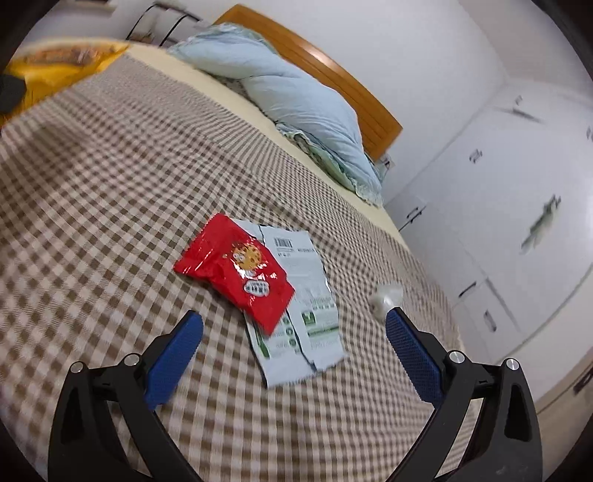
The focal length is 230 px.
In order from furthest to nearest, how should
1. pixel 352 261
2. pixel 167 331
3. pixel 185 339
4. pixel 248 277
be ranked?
pixel 352 261
pixel 248 277
pixel 167 331
pixel 185 339

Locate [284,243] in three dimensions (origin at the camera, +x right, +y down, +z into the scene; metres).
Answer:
(-0.012, -0.003, 0.267)

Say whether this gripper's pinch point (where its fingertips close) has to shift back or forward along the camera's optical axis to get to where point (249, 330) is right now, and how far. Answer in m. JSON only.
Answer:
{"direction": "forward", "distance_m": 0.034}

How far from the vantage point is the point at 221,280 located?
0.162 m

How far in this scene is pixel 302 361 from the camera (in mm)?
179

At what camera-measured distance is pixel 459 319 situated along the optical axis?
0.944m

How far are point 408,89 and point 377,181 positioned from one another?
1191 millimetres

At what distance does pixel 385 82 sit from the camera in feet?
4.638

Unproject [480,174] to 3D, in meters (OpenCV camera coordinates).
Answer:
(1.362, -0.528, 1.214)

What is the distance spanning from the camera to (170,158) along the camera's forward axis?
0.737 ft

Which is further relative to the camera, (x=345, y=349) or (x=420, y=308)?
(x=420, y=308)

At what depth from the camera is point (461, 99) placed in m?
1.379

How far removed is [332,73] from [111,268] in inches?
73.00

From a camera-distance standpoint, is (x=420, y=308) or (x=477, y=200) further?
(x=477, y=200)

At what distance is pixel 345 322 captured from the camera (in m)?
0.261

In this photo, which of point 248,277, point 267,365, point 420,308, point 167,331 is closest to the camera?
point 167,331

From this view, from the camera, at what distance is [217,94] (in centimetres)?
67.6

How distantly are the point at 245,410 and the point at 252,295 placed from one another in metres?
0.087

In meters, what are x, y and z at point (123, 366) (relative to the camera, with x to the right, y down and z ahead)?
(-0.061, 0.043, 0.056)

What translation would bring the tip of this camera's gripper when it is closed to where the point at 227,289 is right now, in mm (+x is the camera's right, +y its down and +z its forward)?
(-51, -5, 32)

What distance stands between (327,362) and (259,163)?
1.193ft

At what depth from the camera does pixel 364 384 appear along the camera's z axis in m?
0.205

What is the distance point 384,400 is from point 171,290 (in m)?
0.247

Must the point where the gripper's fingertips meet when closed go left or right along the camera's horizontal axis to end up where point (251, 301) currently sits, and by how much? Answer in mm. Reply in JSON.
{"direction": "left", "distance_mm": 34}

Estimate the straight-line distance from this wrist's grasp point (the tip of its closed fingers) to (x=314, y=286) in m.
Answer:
0.124

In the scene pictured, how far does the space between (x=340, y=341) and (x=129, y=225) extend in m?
0.224

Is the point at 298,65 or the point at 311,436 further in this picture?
the point at 298,65
